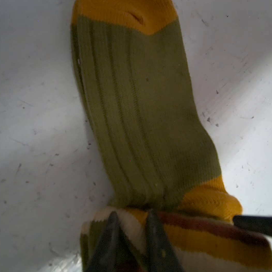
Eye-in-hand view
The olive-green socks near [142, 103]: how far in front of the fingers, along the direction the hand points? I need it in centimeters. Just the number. 4.7
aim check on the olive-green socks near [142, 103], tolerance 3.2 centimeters no
